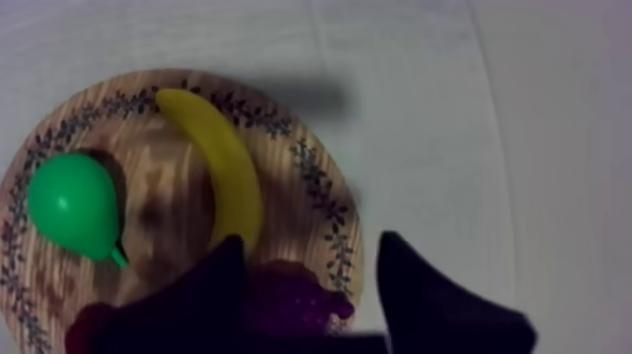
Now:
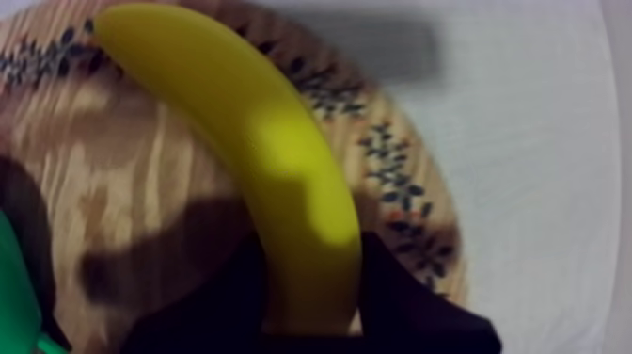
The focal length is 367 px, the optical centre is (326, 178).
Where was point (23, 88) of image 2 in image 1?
[118, 116]
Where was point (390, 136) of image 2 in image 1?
[305, 145]
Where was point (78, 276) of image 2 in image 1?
[140, 216]
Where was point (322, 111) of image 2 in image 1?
[270, 134]
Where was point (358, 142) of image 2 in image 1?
[289, 149]
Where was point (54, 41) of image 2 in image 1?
[135, 95]
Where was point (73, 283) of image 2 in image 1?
[136, 222]
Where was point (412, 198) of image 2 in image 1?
[320, 178]
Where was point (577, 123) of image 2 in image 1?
[454, 138]
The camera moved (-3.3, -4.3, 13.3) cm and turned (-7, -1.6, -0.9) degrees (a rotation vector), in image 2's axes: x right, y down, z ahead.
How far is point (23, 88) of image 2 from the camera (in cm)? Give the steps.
Same point in image 1: (118, 116)
Lens distortion: too large to triangulate
Estimated depth ≈ 10.0 cm
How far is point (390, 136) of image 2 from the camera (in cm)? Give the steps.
Same point in image 1: (305, 145)
Lens distortion: small
Corrected for the turn = (305, 145) rotated by (7, 1.6, 0.9) degrees = (316, 99)
Shift in x = 316 - 390 = -74 px
Pixels from centre = 316 - 326 = -10 px
Depth = (focal length · move right - pixels from centre · move ahead) / shift = (367 · (-3.3) - (-10) · 13.3) / (-74) = (-1211.1 - (-133)) / (-74) = -1078.1 / (-74) = 14.6 cm
